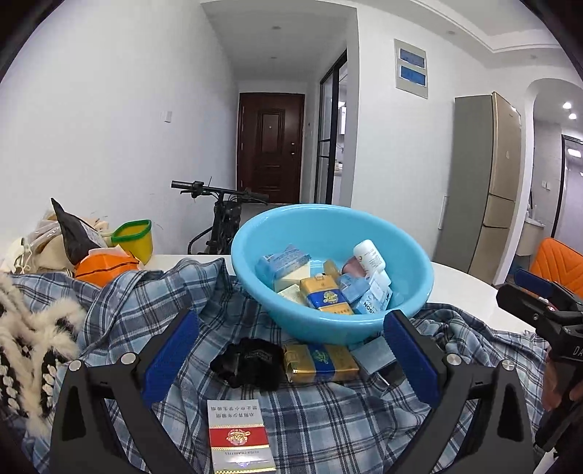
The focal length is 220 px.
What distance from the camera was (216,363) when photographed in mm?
199

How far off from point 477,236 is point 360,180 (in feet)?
3.25

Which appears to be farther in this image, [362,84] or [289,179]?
[289,179]

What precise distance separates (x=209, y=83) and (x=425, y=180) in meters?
2.03

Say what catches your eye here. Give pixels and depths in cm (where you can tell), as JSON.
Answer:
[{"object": "white bottle", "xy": [370, 255], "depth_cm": 33.5}, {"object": "gold pack", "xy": [321, 362], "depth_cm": 21.8}, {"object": "black pouch", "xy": [248, 362], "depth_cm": 20.3}, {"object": "basin", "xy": [328, 321], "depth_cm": 18.8}, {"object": "rumpled plaid shirt", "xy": [328, 419], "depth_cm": 17.6}, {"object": "red-and-white pack", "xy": [239, 438]}]

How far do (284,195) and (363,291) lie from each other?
3639 mm

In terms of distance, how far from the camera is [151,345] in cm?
7.0

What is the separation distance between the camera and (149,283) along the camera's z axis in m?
0.20

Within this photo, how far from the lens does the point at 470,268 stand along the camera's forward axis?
1.28 meters

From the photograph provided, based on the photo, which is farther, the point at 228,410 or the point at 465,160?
the point at 465,160

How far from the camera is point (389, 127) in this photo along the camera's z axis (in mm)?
1317

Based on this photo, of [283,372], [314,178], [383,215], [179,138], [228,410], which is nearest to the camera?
[228,410]

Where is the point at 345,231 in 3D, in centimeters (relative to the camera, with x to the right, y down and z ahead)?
(10.7, -2.8, 43.1)

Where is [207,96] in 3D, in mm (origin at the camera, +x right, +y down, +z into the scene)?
(-735, -1323, 1552)

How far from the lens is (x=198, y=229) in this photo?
170.8 centimetres

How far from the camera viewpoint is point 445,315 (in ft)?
0.94

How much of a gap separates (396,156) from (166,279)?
5.378 feet

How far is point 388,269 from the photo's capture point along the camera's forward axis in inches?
13.94
